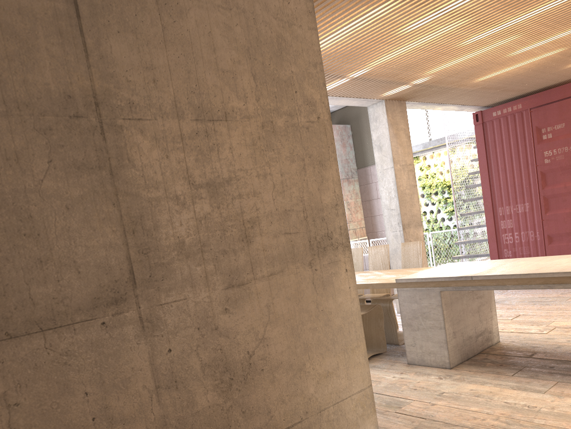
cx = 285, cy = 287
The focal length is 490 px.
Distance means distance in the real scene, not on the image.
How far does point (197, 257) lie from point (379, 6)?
2778 millimetres

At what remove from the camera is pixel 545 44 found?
586 cm

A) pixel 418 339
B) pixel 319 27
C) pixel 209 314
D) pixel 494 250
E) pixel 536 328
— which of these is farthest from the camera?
pixel 494 250

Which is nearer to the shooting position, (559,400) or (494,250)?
(559,400)

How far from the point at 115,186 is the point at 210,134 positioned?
665 millimetres

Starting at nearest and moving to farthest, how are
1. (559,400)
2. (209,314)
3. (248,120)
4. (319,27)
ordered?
(209,314), (248,120), (559,400), (319,27)

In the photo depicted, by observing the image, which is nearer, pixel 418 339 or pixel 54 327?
pixel 54 327

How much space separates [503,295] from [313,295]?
18.5 ft

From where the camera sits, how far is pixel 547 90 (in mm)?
8249

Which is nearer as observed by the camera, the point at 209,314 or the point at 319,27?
the point at 209,314

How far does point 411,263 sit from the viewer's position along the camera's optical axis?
6.34m

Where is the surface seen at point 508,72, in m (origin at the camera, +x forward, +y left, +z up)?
(6.91, -3.15, 3.05)

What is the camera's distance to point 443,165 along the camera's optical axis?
44.3 ft

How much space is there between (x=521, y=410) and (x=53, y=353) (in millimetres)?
3182

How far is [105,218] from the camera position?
2.40 m

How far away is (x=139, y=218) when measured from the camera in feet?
8.24

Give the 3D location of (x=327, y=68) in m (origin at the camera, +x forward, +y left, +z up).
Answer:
(5.35, -0.46, 2.40)

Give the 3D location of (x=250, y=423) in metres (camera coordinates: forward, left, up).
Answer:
(2.93, 0.21, -0.81)

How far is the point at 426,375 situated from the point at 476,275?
1.07 metres

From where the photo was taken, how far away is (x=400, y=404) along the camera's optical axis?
4.13m

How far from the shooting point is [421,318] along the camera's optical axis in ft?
16.1

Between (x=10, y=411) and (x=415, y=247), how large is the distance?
5.16 metres

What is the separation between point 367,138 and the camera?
49.0ft
